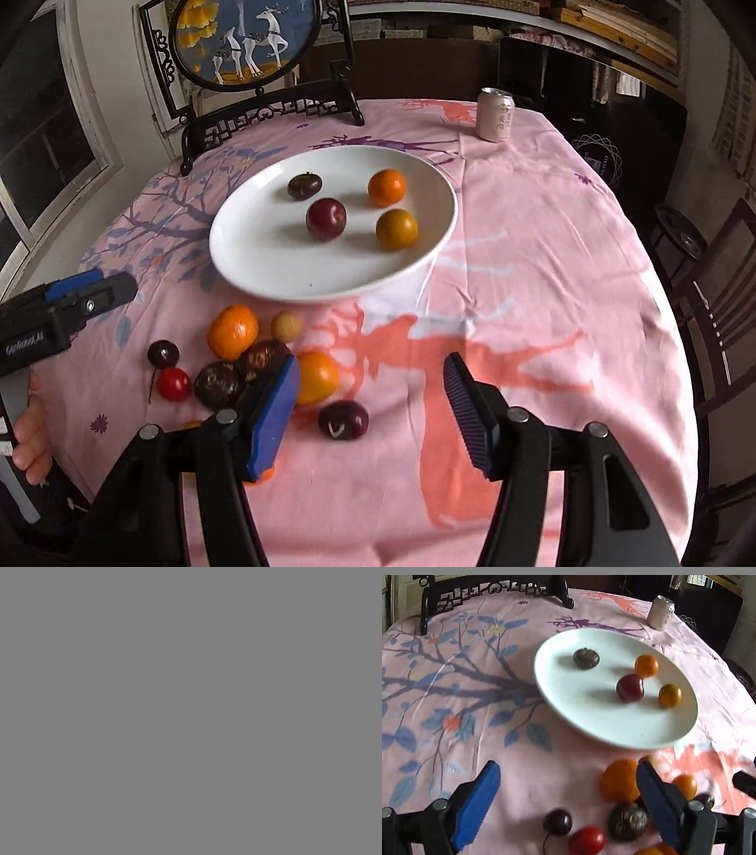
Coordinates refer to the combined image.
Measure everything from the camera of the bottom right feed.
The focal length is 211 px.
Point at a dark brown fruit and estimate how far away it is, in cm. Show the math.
Pixel: (586, 658)
Opposite edges: (574, 662), (598, 654)
Size in pixels = √((598 − 574)² + (662 − 654)²) = 25 px
True size ≈ 4.0 cm
Depth = focal length × true size ÷ size in pixels = 211 × 4.0 ÷ 25 = 33.8 cm
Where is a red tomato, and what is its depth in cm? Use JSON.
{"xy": [587, 840], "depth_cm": 15.0}
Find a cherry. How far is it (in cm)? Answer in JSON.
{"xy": [557, 821], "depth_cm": 15.7}
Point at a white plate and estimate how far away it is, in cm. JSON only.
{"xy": [584, 712], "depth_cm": 26.8}
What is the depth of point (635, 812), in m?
0.18
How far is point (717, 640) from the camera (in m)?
1.29
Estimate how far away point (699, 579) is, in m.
1.01
